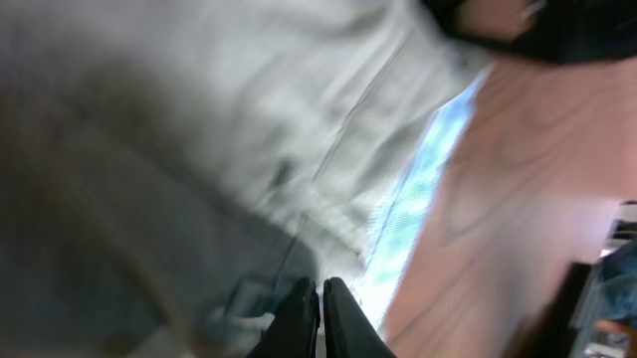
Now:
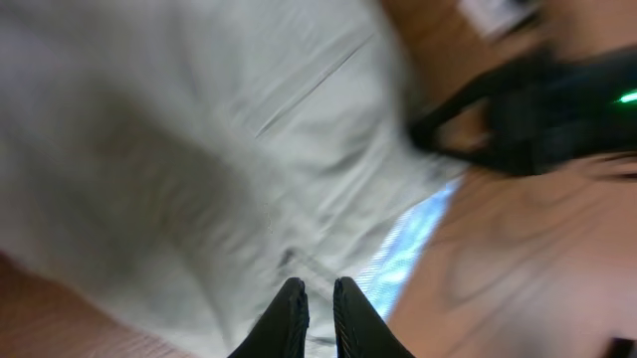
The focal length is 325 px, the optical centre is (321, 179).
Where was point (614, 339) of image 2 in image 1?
[574, 264]
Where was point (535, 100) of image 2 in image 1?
out of view
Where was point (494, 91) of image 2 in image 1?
out of view
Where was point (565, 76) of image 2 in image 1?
out of view
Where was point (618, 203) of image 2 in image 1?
[596, 131]
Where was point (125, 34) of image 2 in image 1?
out of view
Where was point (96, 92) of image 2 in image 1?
out of view
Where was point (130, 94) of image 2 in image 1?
out of view
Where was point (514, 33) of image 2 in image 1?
out of view
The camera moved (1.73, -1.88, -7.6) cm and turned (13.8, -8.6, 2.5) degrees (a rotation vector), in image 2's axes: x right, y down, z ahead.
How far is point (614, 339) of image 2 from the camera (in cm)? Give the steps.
Same point in image 1: (574, 264)
Lens distortion: small
Corrected for the turn = (574, 264) rotated by (-13.8, 8.6, -2.5) degrees = (705, 361)
Disparity in x = 705 − 614 = 91 px
Pixels from centre = 705 − 321 = 384 px
Depth = (focal length × move right − pixels from centre × move ahead) / disparity = (325 × 1.73 − 384 × (-7.6)) / 91 = (562.25 − (-2918.4)) / 91 = 3480.65 / 91 = 38.2 cm
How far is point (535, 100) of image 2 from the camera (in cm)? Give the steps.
Same point in image 1: out of view, so can't triangulate
Depth ≈ 17.6 cm
